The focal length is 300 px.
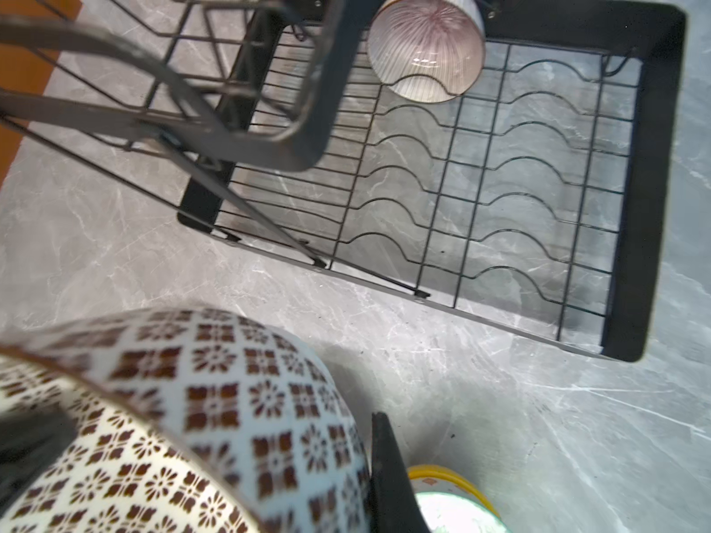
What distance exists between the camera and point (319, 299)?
330 millimetres

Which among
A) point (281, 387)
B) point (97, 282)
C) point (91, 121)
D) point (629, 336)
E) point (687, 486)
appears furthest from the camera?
point (97, 282)

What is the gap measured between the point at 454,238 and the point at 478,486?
215 millimetres

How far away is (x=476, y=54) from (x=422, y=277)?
8.09 inches

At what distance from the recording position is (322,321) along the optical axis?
0.326 metres

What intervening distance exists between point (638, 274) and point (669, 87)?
5.95 inches

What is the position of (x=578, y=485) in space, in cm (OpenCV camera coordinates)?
(19.1, 17.5, 25.7)

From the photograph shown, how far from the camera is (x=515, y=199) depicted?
297 mm

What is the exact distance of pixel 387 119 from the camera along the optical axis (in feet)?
1.131

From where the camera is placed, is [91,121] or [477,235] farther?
[477,235]

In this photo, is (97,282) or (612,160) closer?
(612,160)

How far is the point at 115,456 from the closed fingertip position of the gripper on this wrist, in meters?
0.086

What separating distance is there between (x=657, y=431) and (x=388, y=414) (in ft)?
0.747

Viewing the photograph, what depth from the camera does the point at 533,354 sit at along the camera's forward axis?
0.916ft

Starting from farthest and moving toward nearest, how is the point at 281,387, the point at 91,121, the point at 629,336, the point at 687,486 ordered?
1. the point at 687,486
2. the point at 629,336
3. the point at 91,121
4. the point at 281,387

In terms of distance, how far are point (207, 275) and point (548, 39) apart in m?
0.441

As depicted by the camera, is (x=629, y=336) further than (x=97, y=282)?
No

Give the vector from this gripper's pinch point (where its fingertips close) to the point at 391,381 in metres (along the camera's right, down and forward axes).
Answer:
(0.035, 0.060, 0.206)

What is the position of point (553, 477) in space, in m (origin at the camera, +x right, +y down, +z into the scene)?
(0.172, 0.172, 0.261)

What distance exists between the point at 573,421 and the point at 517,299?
0.355ft

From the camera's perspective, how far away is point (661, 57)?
0.845 feet

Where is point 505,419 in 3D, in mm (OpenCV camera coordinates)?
(138, 131, 276)

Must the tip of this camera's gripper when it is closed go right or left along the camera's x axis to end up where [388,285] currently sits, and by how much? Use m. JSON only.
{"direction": "right", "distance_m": 0.034}

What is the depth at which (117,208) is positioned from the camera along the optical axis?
0.409 m

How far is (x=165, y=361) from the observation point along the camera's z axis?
0.053 metres

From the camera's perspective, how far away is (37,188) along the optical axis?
44.6cm

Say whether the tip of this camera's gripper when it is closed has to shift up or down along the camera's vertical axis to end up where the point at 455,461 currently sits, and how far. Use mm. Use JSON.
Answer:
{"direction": "down", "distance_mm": 120}
